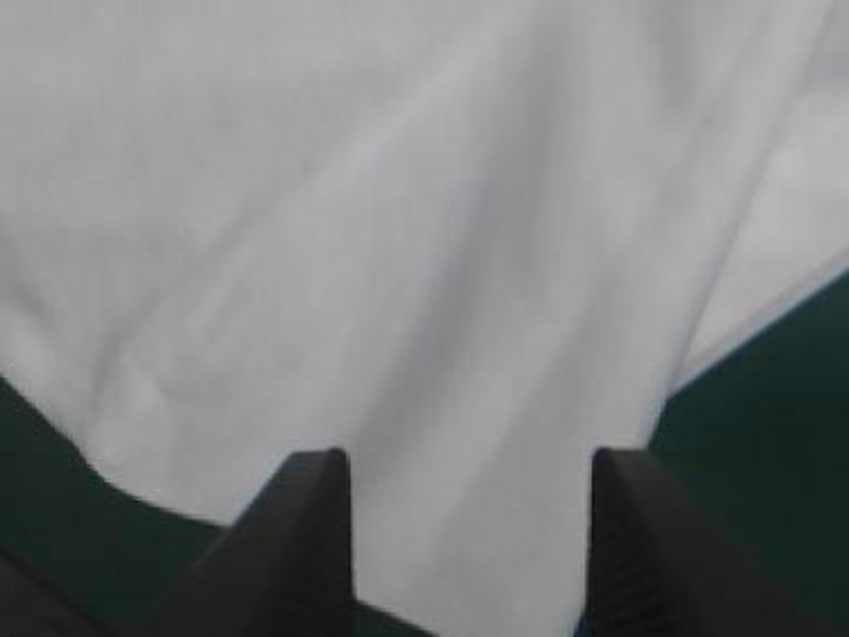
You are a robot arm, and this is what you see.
Which side of the fingers is the T-shirt near (360, 87) on, and how far over in inches? Number only. Count right as positive.
-0.8
Looking at the wrist camera feed, what's the up/down separation between the T-shirt near (360, 87) and the gripper's pointing line in inches? Number only. Count up as positive.
0.7
How far does the arm still need to advance before the fingertips are even with the T-shirt near (360, 87) in inches? Number only.
5.3
